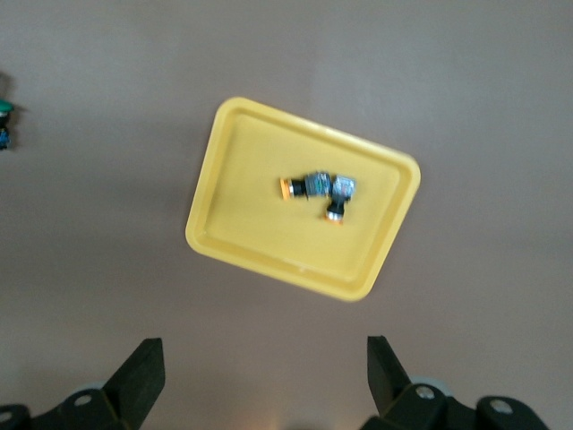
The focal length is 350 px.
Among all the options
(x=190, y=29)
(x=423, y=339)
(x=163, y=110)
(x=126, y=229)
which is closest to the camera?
(x=190, y=29)

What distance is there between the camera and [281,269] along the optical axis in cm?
60.6

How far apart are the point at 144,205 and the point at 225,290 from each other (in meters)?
0.21

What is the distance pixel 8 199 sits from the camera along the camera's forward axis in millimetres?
600

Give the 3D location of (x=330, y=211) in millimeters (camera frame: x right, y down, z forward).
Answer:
(69, -7, 571)

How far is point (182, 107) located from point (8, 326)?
0.56 meters

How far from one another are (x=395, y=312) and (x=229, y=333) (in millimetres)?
316

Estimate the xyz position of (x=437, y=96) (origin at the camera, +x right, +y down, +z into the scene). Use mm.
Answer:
(230, -186, 534)

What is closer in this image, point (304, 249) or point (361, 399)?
point (304, 249)

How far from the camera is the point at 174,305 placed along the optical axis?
651 millimetres

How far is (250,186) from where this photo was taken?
0.59 m

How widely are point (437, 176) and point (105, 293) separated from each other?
0.63m

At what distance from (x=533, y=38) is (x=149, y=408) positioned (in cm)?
65.2

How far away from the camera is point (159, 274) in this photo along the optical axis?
0.63 meters

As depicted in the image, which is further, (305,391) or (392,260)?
(305,391)

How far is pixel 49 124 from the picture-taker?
1.846 ft

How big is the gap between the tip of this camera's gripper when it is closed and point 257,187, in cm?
43.9

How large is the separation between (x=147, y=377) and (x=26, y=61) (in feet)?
2.03

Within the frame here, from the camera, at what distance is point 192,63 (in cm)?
53.2

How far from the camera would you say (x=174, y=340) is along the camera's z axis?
0.67 m

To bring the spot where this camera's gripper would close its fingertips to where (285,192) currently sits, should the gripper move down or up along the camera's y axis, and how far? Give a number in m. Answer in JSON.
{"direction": "up", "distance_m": 0.100}

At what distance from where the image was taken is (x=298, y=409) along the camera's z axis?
2.332 ft

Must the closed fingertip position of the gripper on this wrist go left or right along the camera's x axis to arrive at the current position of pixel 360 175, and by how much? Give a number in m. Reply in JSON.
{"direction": "right", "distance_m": 0.130}

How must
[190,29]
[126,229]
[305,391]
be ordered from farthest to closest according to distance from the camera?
[305,391] → [126,229] → [190,29]

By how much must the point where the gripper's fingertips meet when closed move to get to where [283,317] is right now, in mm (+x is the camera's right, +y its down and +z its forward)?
(1, 130, 488)

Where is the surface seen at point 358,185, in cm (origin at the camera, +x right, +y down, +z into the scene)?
(11.7, -5.1, 58.1)

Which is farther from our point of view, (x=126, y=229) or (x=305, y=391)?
(x=305, y=391)
